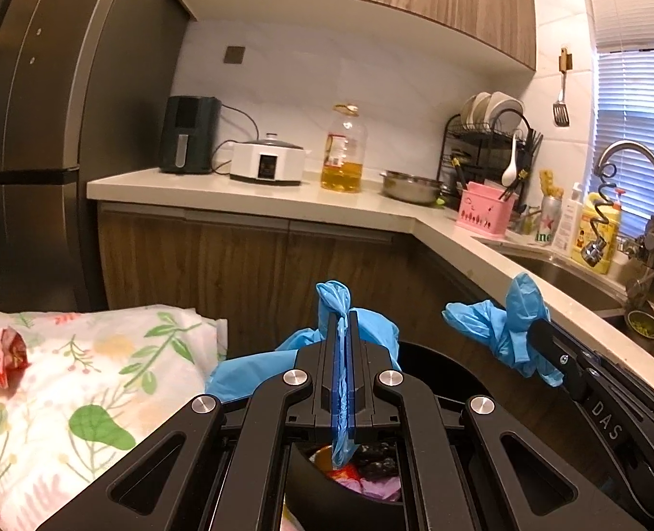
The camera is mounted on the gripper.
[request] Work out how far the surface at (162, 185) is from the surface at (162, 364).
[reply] 54.4cm.
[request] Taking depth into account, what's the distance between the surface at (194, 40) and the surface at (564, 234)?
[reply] 167.2cm.
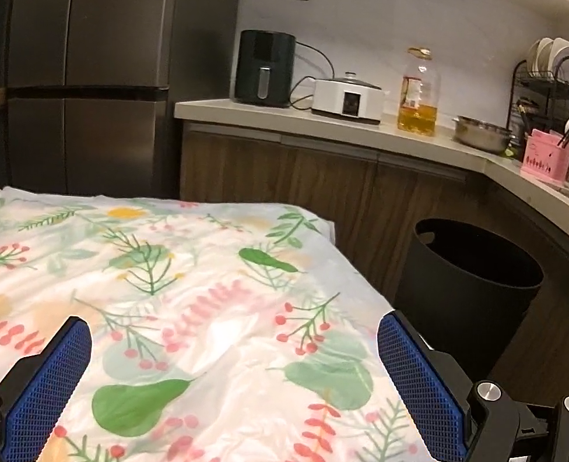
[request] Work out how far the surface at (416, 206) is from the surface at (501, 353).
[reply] 65.9cm.
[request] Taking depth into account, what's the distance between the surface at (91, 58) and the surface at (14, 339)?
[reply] 95.5cm.
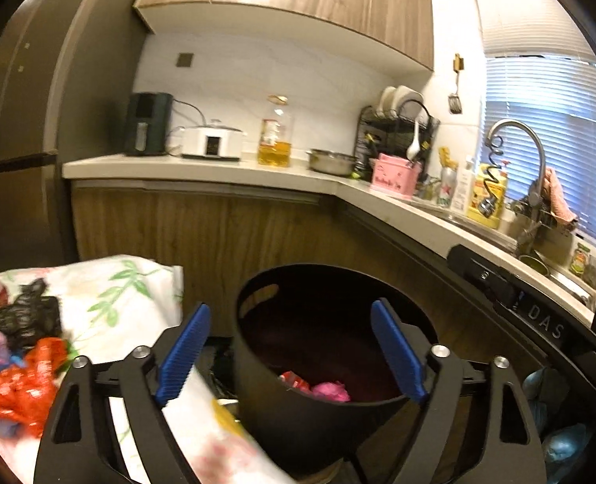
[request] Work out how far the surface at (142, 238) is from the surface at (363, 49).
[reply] 134.1cm.
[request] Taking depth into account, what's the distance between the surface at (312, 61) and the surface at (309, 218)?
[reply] 96.8cm.
